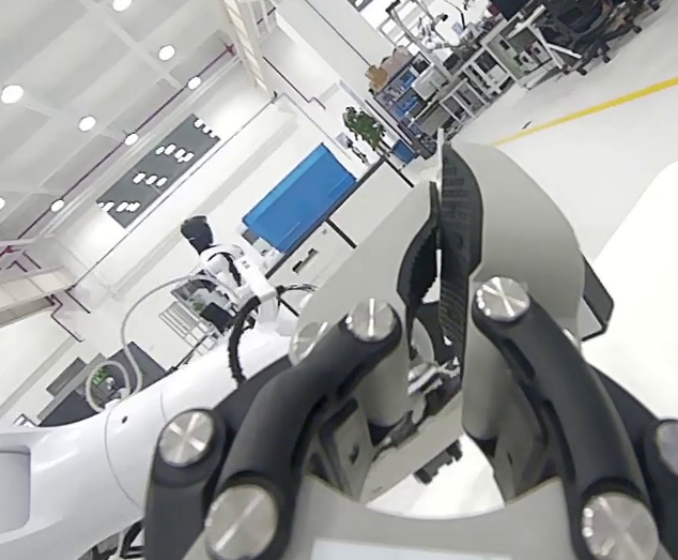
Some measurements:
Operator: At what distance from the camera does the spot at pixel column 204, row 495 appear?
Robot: Around 76 millimeters.
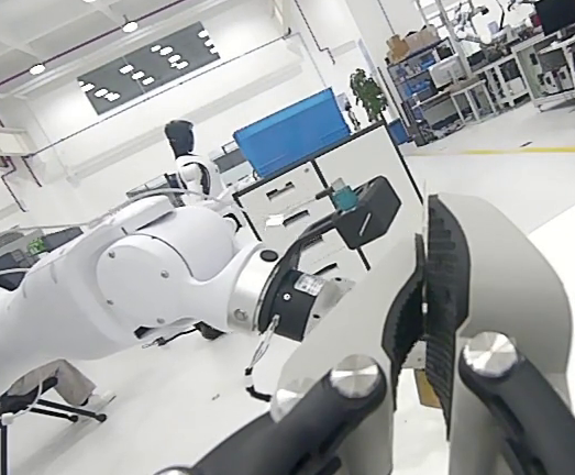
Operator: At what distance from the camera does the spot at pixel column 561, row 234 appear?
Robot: Around 631 millimeters.
